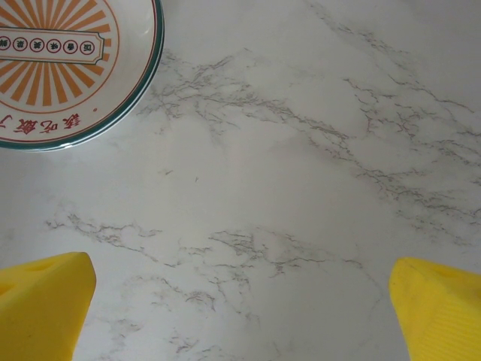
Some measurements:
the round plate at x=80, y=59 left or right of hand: left
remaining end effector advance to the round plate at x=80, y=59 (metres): 0.202
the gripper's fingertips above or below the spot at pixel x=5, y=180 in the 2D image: below
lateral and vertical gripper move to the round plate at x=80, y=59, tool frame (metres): left by 0.143; up by 0.038
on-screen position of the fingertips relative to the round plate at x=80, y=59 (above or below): below
